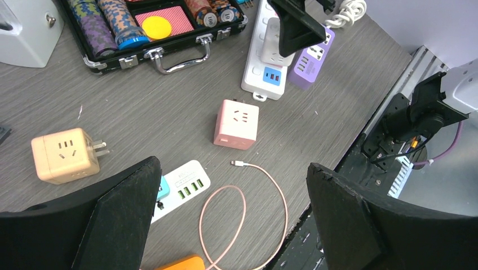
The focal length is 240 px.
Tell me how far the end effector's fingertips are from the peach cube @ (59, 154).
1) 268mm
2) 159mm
1) 268mm
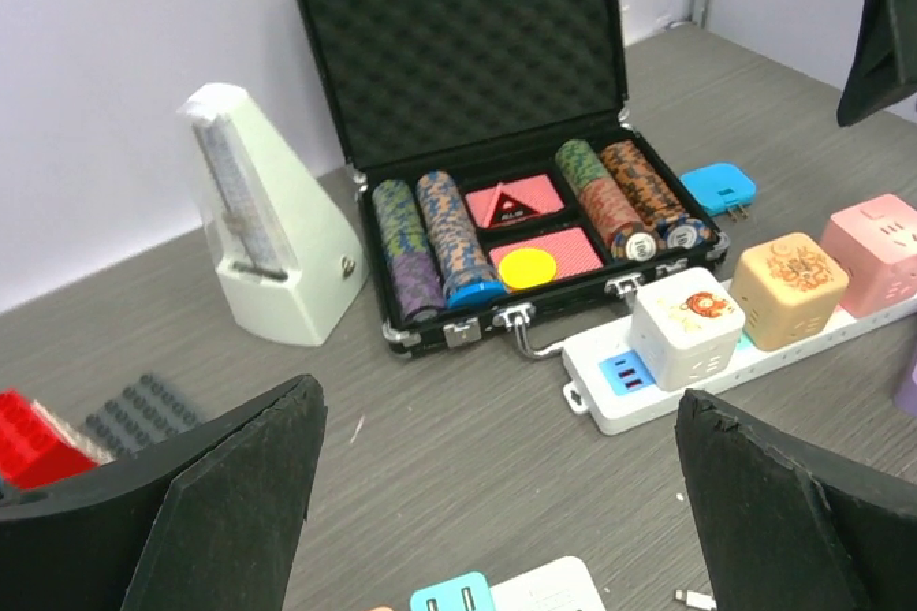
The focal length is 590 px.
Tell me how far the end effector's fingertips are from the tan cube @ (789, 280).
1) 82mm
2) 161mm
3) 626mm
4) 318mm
4) 318mm
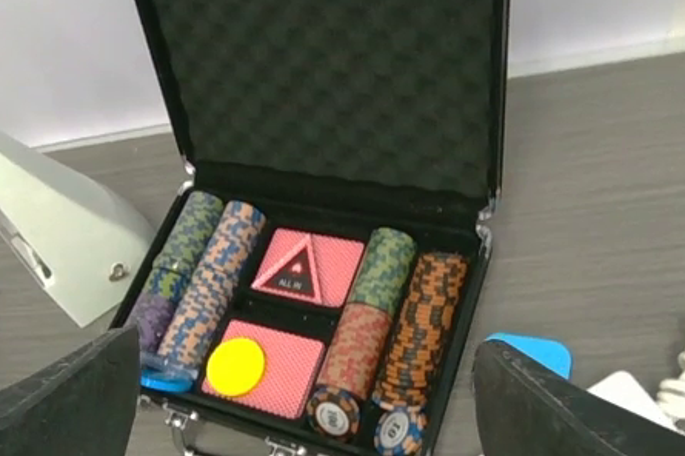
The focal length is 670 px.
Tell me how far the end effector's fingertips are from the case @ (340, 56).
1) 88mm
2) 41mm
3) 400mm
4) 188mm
3) 400mm
